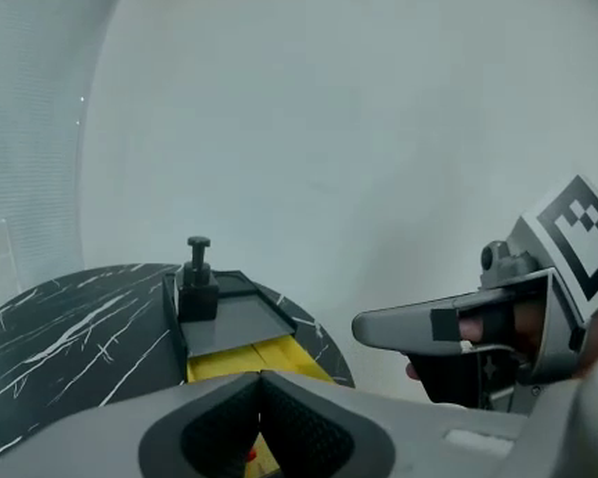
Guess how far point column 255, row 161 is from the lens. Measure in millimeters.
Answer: Maybe 698 mm.
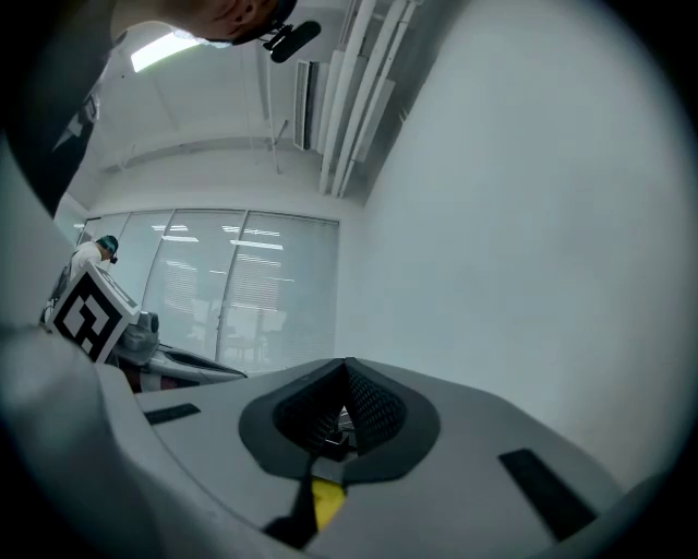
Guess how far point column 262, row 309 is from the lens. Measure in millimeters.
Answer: Maybe 1400 mm.
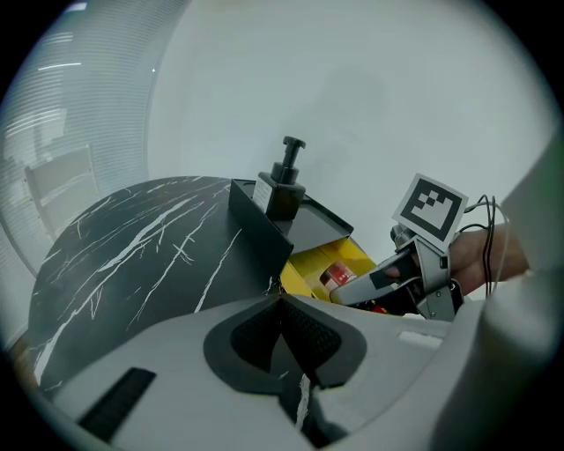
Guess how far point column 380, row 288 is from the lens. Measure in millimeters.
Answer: Maybe 123 mm.
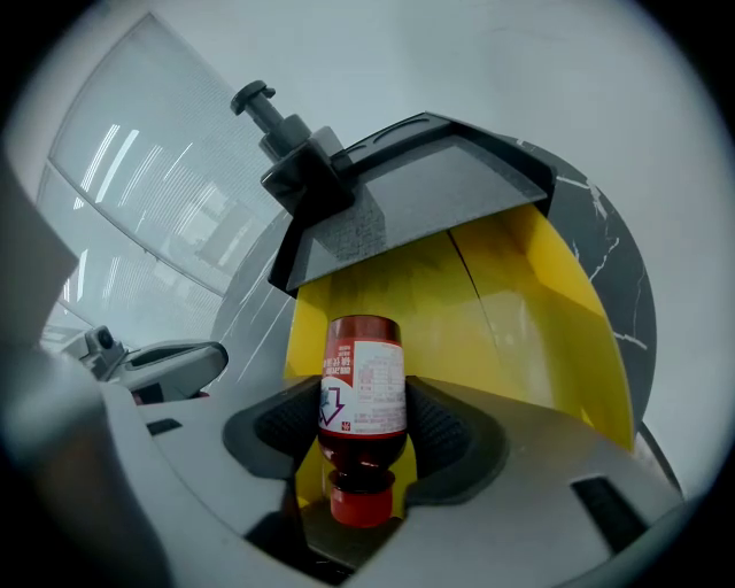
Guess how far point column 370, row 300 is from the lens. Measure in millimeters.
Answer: Maybe 162 mm.
